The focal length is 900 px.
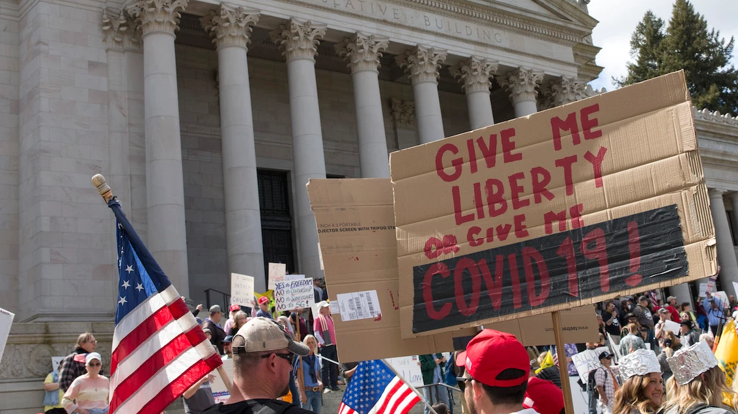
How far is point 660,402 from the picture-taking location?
6065 mm

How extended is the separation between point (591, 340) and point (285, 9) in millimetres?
20169

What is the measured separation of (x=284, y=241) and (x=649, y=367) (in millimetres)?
24400

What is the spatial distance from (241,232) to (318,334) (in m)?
6.23

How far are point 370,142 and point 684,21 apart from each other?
1889 inches

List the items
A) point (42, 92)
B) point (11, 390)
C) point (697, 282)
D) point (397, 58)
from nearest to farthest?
point (11, 390) < point (42, 92) < point (397, 58) < point (697, 282)

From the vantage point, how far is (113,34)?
24851 millimetres

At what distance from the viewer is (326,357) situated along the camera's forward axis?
18133 millimetres

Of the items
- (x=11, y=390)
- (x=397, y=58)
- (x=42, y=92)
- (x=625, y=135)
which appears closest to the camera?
(x=625, y=135)

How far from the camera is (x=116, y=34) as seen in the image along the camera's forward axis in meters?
24.9

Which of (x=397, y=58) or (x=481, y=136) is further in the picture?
(x=397, y=58)

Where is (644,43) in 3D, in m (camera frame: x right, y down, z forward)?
(21.84, -12.94, 69.54)

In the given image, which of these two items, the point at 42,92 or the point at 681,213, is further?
the point at 42,92

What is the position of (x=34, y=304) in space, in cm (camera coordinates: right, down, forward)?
(-802, 233, 2233)

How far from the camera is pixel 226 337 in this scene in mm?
15495

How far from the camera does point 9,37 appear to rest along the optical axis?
24.9 metres

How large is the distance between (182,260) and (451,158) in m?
17.0

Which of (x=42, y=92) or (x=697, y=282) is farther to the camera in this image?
(x=697, y=282)

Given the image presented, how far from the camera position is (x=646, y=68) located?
6819 cm

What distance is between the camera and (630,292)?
5.82m

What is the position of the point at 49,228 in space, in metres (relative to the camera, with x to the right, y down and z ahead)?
(-7.75, 0.50, 22.51)

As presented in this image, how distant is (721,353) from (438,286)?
4203 millimetres

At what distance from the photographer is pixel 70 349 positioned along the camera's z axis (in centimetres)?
1748
